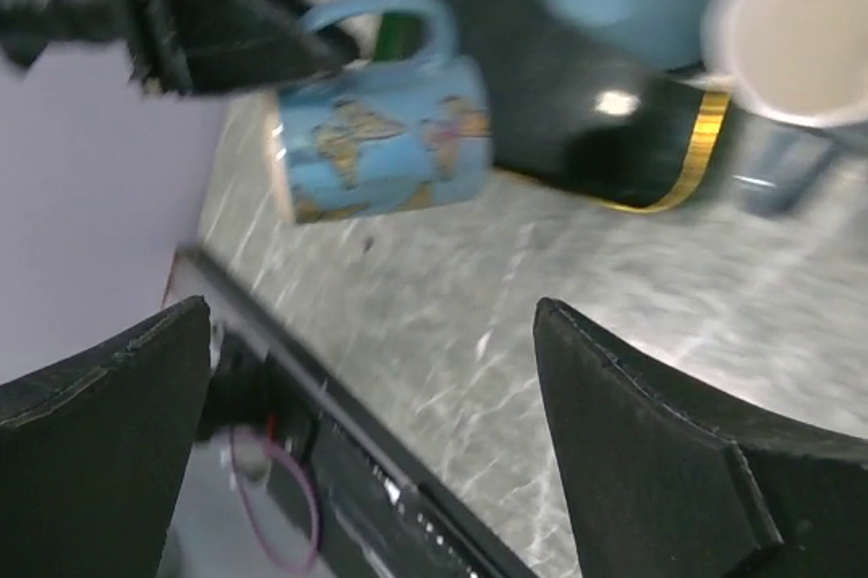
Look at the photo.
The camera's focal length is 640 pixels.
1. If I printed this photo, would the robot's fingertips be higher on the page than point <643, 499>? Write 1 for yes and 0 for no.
1
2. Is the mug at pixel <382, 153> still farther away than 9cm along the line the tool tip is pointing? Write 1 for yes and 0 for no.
1
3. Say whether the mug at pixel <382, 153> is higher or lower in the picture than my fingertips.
higher
